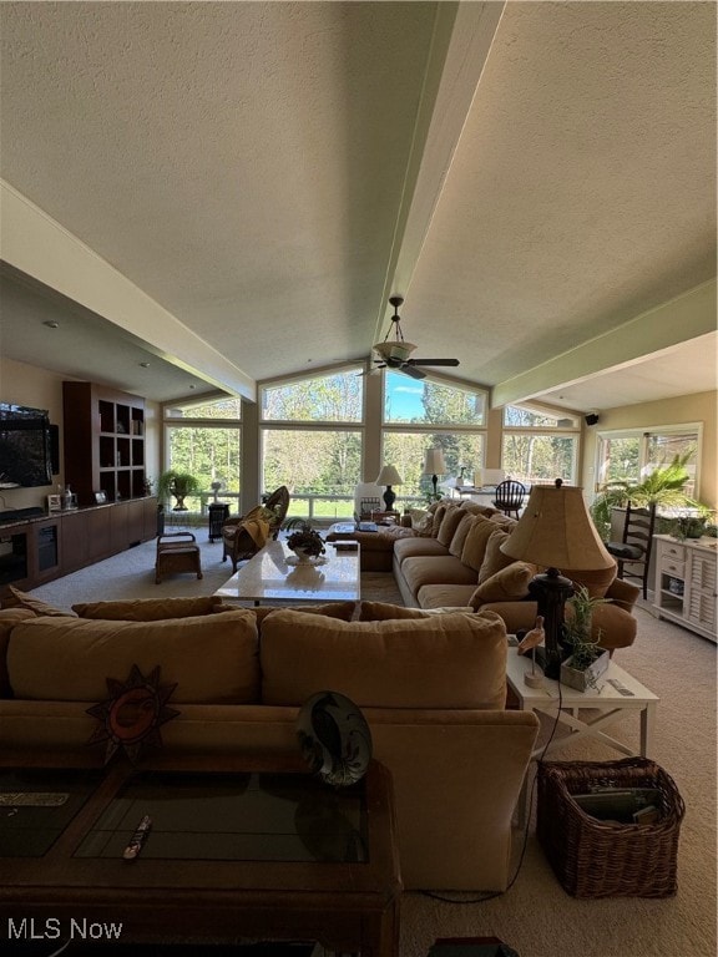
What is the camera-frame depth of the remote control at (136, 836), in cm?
97.3
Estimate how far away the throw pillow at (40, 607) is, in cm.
165.0
